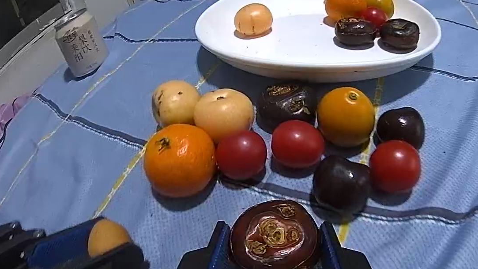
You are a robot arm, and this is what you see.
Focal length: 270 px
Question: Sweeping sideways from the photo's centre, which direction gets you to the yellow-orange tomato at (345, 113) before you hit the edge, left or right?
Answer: right

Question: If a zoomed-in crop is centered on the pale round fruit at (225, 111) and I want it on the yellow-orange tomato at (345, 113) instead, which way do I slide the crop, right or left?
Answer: right

